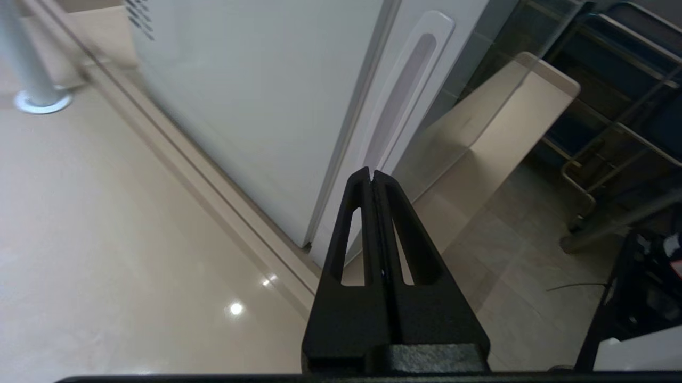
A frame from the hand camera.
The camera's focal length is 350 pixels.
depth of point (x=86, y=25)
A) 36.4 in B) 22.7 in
B) 22.7 in
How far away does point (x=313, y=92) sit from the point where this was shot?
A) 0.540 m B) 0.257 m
B) 0.257 m
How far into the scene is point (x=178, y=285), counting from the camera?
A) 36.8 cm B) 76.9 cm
A) 36.8 cm
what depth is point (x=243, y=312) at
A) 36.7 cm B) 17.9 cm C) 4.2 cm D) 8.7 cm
A) 36.7 cm
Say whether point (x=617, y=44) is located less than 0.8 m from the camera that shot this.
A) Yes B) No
B) No
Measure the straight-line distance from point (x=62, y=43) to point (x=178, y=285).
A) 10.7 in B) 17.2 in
B) 17.2 in
